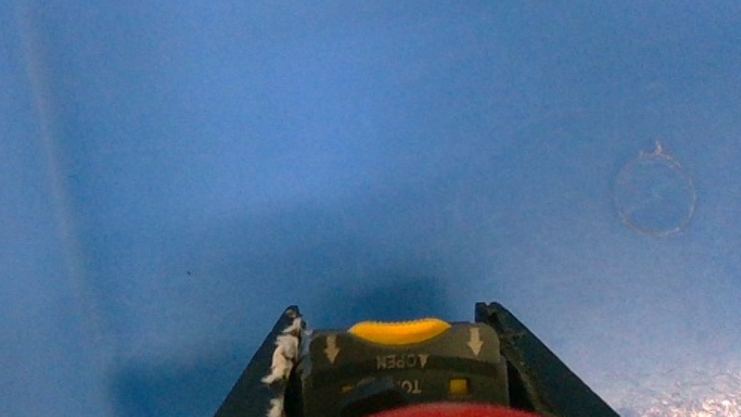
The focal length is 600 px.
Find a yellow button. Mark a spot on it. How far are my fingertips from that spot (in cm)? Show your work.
Where the fingertips would meet: pixel (393, 329), depth: about 10.0 cm
Yellow button: pixel (384, 334), depth: about 8.6 cm
Ahead = object depth - fingertip depth = 8.6 - 10.0 = -1.4 cm
Right of the fingertips: about -0.3 cm
Down from the fingertips: about -0.2 cm
Straight-line distance = sqrt(ahead^2 + right^2 + down^2) = sqrt((-1.4)^2 + (-0.3)^2 + (-0.2)^2) = 1.4 cm
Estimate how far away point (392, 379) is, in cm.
7.9
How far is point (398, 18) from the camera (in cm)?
12.6
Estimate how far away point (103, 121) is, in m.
0.129
